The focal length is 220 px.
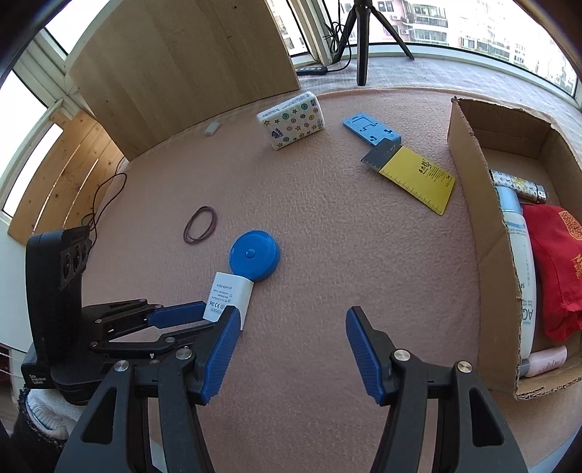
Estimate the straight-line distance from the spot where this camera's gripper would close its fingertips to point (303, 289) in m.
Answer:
0.06

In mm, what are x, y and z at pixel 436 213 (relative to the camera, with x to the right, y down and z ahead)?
(132, -35, 172)

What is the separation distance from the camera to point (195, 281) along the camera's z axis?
0.23 metres

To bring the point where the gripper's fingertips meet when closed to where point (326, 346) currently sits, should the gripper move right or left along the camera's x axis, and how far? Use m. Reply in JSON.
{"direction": "right", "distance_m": 0.026}

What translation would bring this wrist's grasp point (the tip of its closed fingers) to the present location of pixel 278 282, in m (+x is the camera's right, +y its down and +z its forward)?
(-0.013, -0.009, 0.071)

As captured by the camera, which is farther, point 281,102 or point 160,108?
point 160,108

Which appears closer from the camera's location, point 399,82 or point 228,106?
point 399,82

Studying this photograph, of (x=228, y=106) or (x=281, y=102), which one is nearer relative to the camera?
(x=281, y=102)

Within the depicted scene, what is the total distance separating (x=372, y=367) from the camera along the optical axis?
2.85 inches

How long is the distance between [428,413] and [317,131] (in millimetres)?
326

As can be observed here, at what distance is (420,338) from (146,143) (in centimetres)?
68.4

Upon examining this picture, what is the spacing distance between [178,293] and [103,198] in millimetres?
555

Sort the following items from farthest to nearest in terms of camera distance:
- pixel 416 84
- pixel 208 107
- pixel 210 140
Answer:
pixel 208 107 > pixel 210 140 > pixel 416 84

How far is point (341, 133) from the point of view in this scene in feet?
0.81

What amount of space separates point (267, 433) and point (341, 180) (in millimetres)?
253

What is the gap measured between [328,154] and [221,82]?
29.1 cm

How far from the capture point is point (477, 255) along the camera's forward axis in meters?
0.14

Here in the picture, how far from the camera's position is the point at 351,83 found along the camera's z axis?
29.5 cm

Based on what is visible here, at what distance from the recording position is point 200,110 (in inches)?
14.98

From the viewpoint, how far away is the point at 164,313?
16.8 cm

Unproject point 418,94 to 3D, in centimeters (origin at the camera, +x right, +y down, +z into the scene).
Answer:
(19.2, -23.9, 23.6)

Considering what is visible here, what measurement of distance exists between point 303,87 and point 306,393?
1.493 ft

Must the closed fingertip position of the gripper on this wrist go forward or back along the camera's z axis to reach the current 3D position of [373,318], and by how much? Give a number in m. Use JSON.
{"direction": "forward", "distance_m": 0.032}

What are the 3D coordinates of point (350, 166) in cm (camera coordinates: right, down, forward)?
(6.3, -9.2, 22.2)

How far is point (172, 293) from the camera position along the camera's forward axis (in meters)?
0.24

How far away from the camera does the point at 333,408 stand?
142 millimetres

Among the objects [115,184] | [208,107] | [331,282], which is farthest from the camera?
[115,184]
